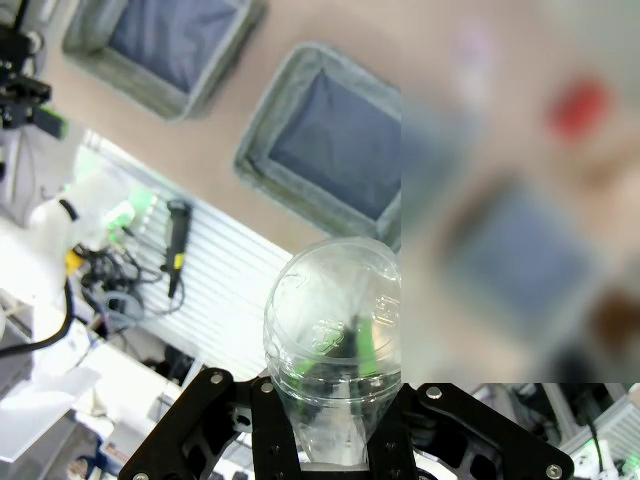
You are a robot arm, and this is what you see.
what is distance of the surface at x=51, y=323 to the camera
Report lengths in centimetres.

89.3

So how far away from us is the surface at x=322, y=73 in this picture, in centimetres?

49.6

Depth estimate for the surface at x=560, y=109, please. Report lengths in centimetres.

47.2

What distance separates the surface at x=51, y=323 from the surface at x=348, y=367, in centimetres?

115.9

